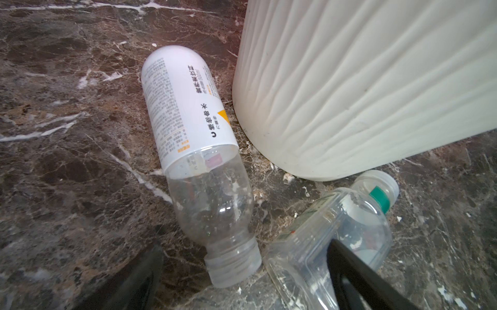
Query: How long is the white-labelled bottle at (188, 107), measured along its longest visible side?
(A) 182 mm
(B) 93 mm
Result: A
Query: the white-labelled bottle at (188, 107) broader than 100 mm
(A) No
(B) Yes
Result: A
